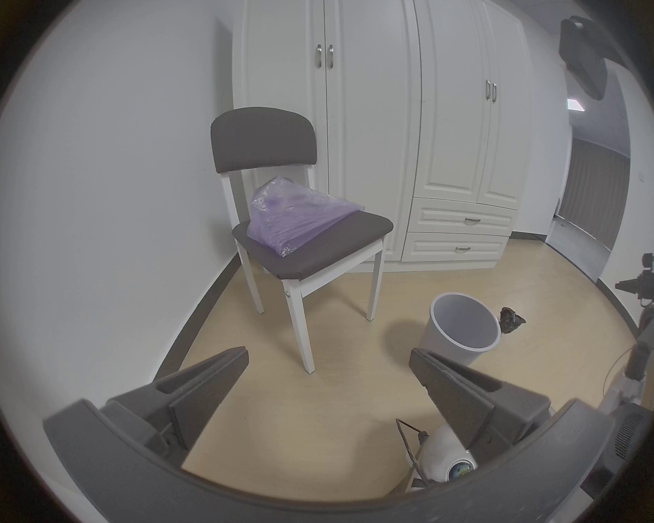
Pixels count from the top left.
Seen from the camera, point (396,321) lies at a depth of 72.2 cm.
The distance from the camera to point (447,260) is 96.2 cm.
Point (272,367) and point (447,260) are 107.7 cm apart.
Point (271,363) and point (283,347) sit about 7.9 cm from each other.
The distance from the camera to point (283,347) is 63.5 cm.
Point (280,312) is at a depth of 79.1 cm.
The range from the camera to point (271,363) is 57.6 cm.
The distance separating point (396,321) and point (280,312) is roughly 52.2 cm.
